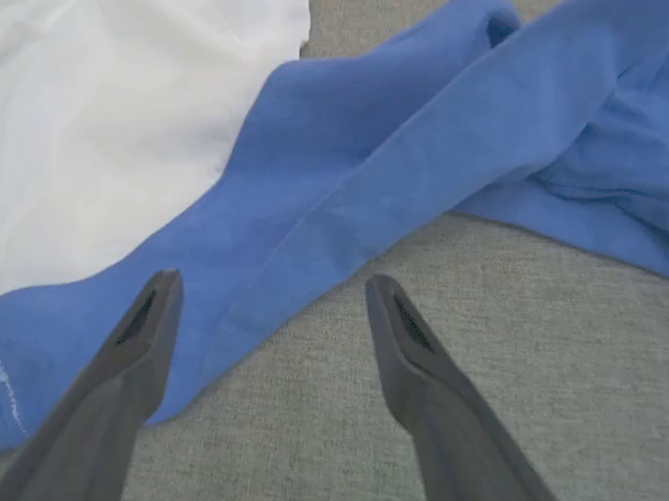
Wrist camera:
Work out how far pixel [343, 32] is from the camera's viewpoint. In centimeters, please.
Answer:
~21.9 centimeters.
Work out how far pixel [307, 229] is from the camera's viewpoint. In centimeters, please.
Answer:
~15.1 centimeters.
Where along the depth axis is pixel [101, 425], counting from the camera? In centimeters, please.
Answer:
~6.0 centimeters.
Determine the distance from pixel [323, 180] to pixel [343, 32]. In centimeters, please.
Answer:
~9.3 centimeters.
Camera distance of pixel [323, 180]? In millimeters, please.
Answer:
~169 millimeters.
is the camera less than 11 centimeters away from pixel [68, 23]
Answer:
No.
